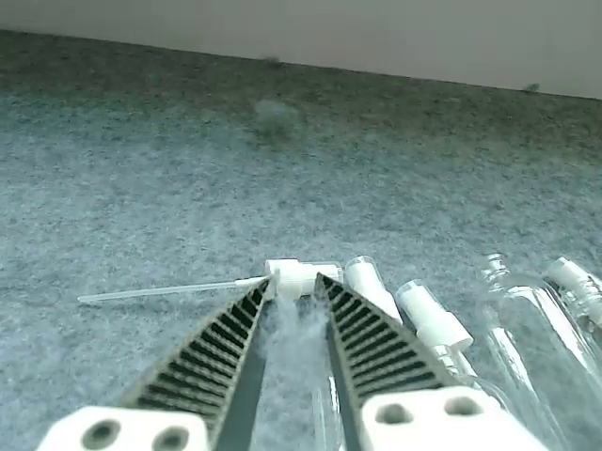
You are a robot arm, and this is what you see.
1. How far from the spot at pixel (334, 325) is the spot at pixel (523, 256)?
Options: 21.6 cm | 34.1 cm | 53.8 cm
21.6 cm
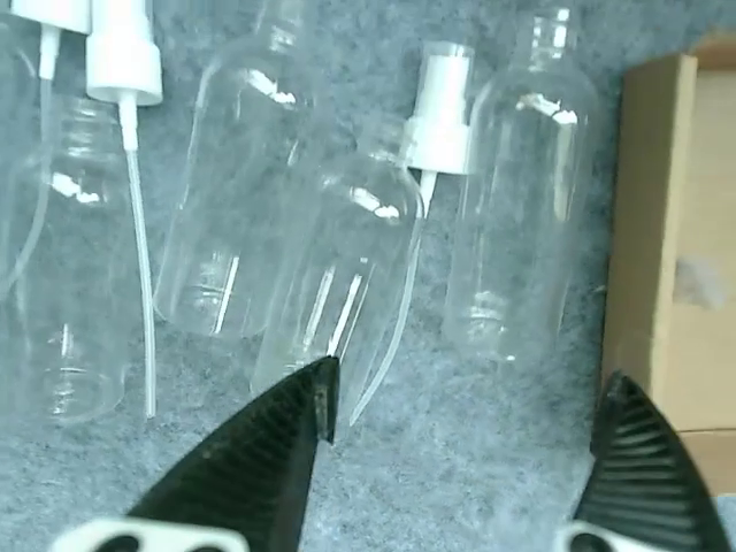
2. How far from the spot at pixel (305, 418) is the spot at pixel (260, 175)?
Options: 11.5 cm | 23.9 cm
11.5 cm
